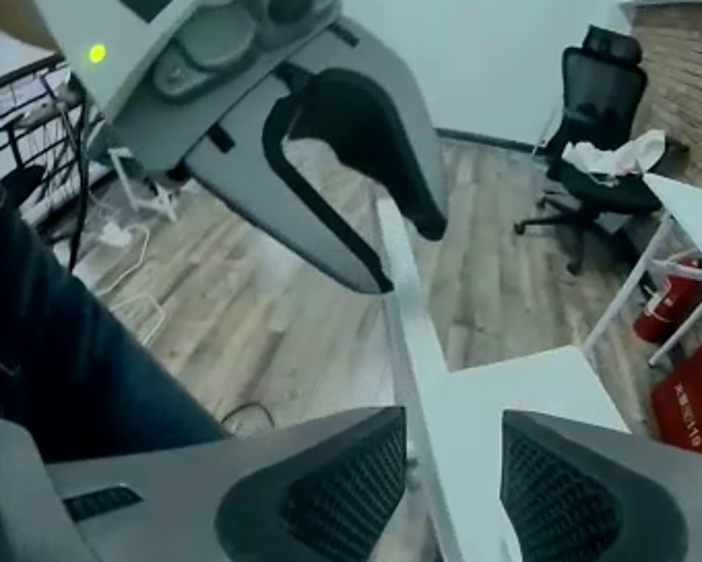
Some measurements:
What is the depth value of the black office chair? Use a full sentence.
The estimated depth of the black office chair from the camera is 1.159 m.
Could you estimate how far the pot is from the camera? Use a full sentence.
I can't see the pot here.
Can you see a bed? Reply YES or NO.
NO.
